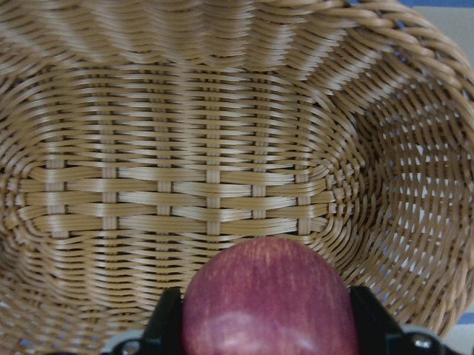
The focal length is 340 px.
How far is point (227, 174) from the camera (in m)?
0.224
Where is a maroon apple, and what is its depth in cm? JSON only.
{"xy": [267, 297], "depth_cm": 13.2}
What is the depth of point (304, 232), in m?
0.239
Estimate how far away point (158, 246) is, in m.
0.227
